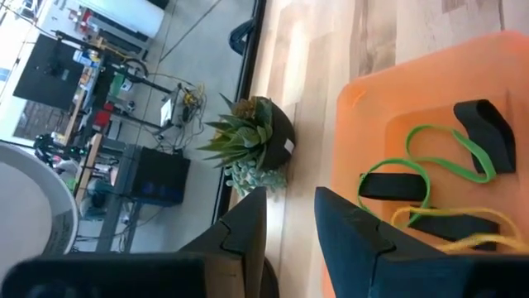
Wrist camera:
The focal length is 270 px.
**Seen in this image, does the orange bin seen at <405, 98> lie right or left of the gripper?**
Right

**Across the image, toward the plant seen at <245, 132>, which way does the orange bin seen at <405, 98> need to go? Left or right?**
Left

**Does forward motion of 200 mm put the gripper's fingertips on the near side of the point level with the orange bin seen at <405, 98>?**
No

